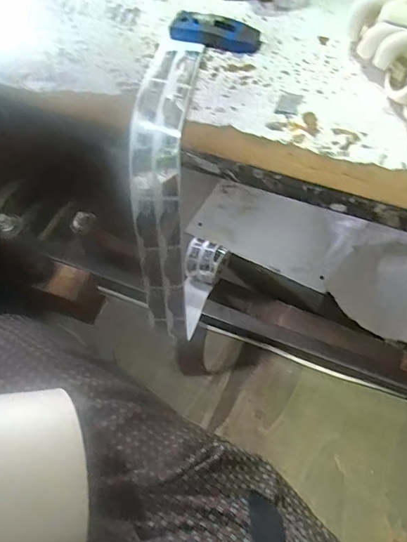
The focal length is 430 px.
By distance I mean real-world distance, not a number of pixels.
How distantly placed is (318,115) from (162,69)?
236mm

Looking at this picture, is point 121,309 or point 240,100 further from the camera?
point 121,309

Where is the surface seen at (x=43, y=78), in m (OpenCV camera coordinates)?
(-0.238, -0.287, 0.647)

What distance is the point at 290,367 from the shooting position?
3.080ft

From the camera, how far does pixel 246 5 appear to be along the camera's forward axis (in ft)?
2.360

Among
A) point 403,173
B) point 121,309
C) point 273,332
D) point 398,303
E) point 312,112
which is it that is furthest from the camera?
point 121,309

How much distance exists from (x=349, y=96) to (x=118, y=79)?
1.081 ft

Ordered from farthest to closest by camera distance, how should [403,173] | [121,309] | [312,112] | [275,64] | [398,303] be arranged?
[121,309] → [398,303] → [275,64] → [312,112] → [403,173]

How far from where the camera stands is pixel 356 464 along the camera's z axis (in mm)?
847

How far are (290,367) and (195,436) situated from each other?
515mm

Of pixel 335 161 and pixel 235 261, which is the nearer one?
pixel 335 161

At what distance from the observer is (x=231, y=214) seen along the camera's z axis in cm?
114.2

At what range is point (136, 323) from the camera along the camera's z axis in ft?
3.372

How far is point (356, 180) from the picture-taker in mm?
515

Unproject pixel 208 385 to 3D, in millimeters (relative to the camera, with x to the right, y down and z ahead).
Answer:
(11, 254, 934)

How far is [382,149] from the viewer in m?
0.533

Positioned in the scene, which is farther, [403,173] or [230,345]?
[230,345]

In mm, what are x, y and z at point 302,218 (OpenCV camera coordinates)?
(252, -133, 1080)

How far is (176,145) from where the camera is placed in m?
0.567

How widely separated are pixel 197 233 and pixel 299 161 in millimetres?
576

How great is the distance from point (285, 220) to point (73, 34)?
0.632 metres

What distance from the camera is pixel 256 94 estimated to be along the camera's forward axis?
1.976 ft

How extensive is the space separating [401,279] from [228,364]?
41.1cm
